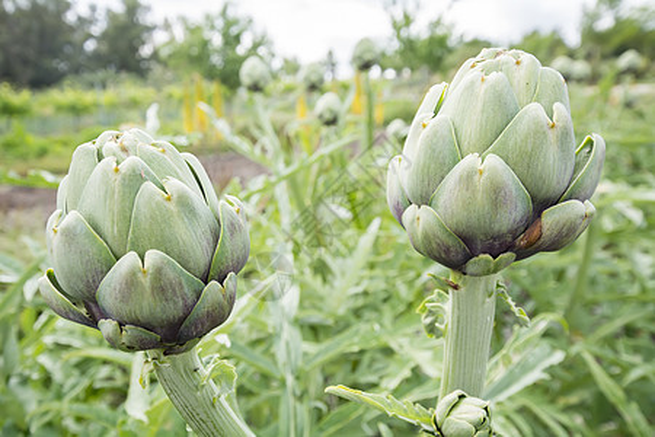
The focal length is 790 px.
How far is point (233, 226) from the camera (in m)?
0.36
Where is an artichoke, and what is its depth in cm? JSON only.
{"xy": [495, 168], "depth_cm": 33.5}
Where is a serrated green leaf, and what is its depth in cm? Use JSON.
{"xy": [387, 405], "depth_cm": 36.9}
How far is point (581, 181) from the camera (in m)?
0.35
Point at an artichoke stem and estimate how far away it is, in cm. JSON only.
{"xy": [469, 334], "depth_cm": 38.3}
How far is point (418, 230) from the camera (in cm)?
35.4
